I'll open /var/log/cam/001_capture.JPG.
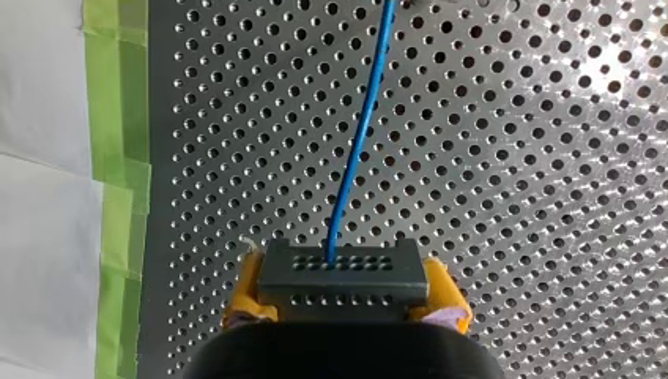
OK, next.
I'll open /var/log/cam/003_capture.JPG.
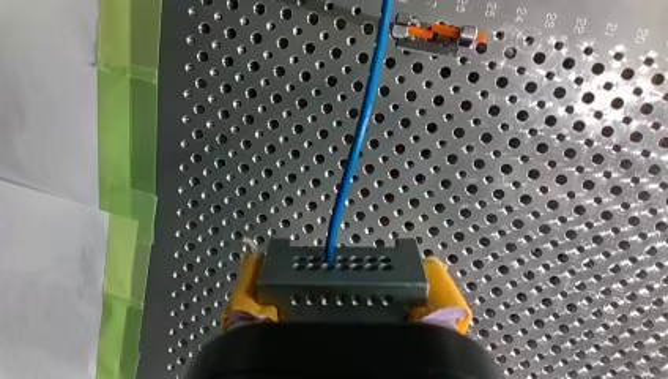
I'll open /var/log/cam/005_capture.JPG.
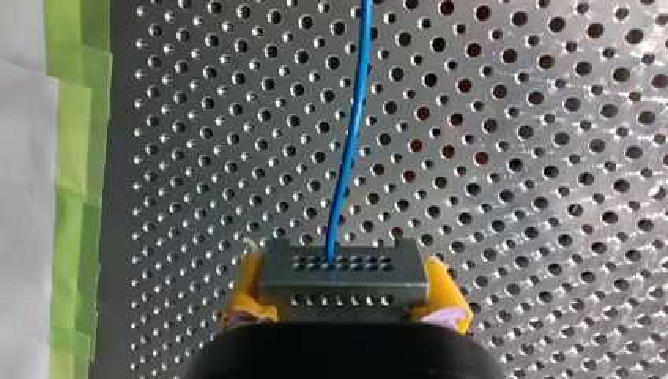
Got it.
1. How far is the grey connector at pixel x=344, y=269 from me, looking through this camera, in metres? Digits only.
0.121
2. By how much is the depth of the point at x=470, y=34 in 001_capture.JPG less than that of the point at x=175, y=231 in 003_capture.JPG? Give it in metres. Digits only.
0.084
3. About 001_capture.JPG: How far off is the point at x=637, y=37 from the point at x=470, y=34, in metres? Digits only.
0.108
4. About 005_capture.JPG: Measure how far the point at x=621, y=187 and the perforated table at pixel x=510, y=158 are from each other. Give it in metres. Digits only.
0.066
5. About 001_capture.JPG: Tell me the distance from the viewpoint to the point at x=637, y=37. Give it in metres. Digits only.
0.313
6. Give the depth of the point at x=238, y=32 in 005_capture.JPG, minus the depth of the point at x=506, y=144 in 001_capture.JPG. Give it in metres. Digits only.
-0.050
